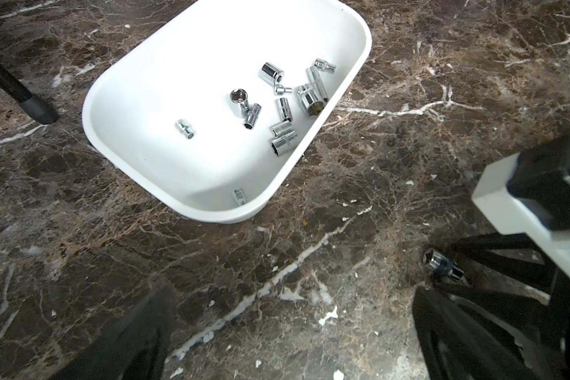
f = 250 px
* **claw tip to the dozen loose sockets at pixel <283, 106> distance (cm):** 20.2
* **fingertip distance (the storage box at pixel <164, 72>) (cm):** 22.8
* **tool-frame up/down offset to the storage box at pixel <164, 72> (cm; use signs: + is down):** -5.1
